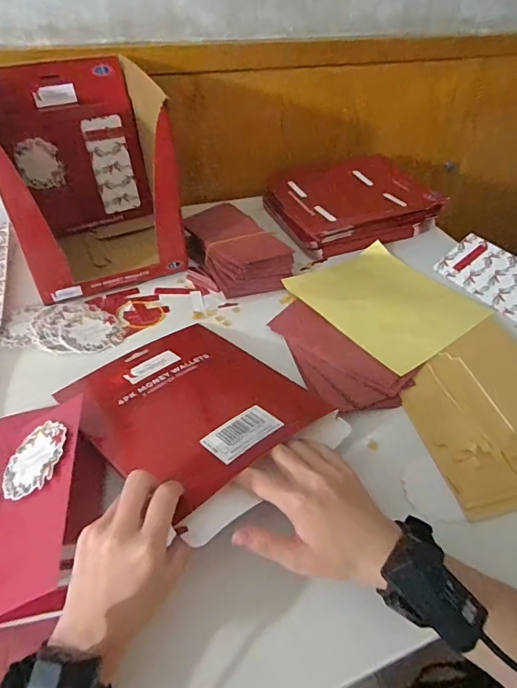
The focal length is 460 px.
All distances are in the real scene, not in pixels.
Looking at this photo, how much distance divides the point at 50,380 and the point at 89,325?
0.091 m

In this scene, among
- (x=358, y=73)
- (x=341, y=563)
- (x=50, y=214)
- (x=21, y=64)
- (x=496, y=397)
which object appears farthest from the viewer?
(x=358, y=73)

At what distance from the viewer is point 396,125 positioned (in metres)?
0.907

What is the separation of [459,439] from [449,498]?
0.070m

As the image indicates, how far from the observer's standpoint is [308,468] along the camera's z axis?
0.384 metres

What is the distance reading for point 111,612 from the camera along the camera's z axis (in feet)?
1.033

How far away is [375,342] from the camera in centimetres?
57.3

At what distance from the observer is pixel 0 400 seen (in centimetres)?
51.1

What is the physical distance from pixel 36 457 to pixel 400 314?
46.1cm

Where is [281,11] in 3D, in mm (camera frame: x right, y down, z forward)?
(40, -566, 750)

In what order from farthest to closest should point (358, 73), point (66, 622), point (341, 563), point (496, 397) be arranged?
point (358, 73) > point (496, 397) > point (341, 563) > point (66, 622)

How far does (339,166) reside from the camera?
85.3cm

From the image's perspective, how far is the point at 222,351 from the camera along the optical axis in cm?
54.3

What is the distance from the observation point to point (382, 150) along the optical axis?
93.2cm

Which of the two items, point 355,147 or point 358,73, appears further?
point 355,147

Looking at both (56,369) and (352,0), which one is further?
(352,0)

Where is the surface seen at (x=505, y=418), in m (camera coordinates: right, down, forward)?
(0.275, 0.082, 0.503)

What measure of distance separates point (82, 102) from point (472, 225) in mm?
1204

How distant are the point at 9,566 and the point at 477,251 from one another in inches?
27.67

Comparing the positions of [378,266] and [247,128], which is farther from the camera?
[247,128]

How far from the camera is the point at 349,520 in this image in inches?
14.17

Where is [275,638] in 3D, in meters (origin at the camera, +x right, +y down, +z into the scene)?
(0.014, 0.225, 0.365)

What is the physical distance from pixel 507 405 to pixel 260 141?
0.641m
